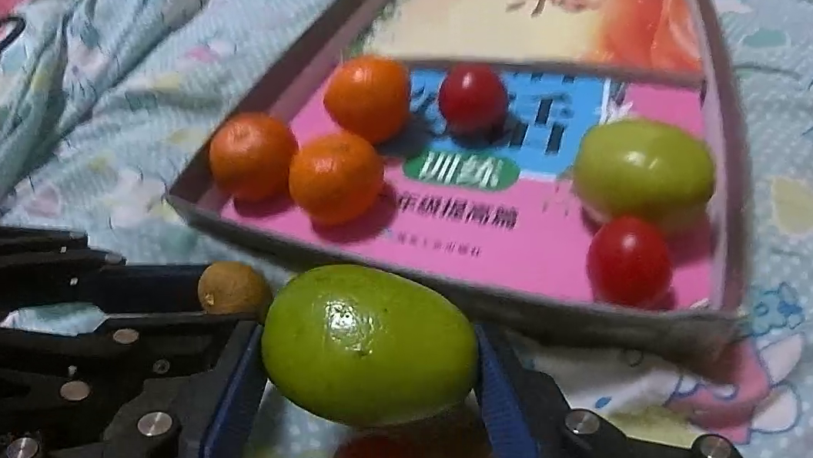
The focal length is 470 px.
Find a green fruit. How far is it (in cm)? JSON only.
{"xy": [360, 345], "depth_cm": 9.6}
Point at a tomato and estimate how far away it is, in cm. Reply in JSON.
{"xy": [630, 258], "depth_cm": 11.8}
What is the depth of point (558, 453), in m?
0.068
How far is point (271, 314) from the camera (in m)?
0.112
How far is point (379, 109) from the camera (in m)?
0.200
